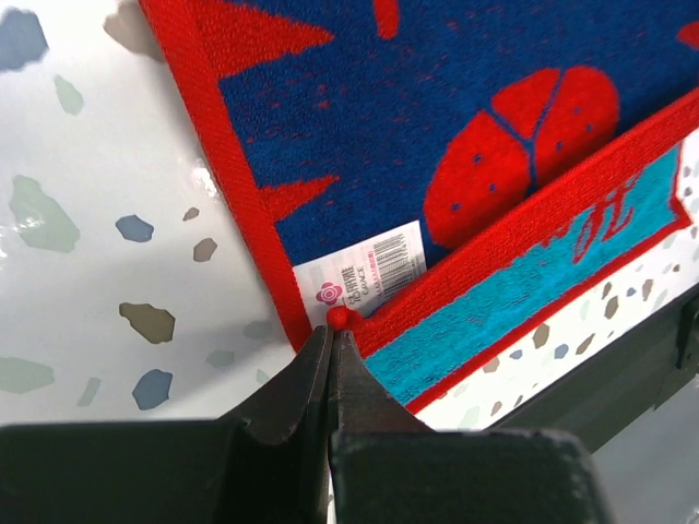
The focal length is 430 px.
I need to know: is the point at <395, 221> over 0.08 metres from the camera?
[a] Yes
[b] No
[a]
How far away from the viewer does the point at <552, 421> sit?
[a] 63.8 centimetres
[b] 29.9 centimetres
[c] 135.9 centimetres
[b]
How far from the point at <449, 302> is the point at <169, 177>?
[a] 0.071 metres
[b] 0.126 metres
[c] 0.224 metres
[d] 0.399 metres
[b]
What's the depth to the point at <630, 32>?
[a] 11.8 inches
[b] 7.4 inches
[b]
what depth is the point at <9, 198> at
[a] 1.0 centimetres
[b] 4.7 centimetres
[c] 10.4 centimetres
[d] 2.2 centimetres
[c]
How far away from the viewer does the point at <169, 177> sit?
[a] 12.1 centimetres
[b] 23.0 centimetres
[a]
